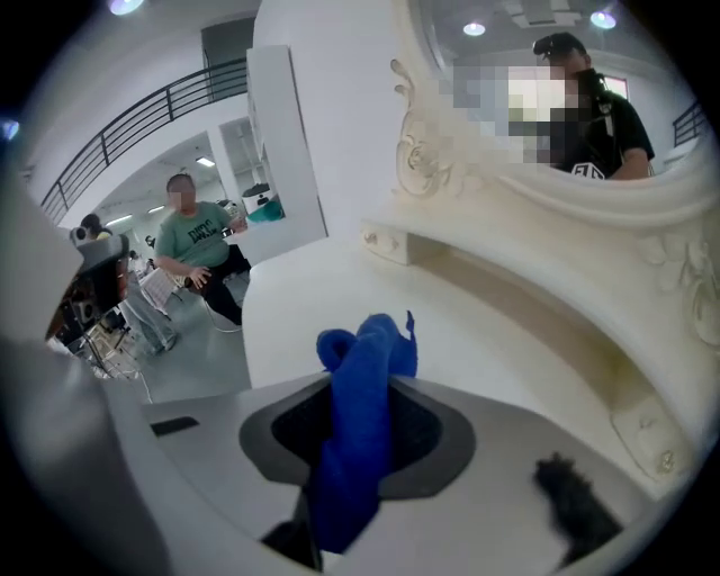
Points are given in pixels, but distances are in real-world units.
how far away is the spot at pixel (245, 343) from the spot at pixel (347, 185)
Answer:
distance from the spot at pixel (347, 185) to the spot at pixel (245, 343) is roughly 27.8 in
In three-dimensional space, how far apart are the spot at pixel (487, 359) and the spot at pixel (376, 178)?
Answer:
The distance of the spot at pixel (487, 359) from the spot at pixel (376, 178) is about 21.9 in.
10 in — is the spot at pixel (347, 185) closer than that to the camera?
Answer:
nope
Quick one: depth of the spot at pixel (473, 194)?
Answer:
From where the picture was taken, the spot at pixel (473, 194) is about 9.3 in away.
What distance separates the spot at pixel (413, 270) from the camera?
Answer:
Looking through the camera, the spot at pixel (413, 270) is about 12.1 in away.
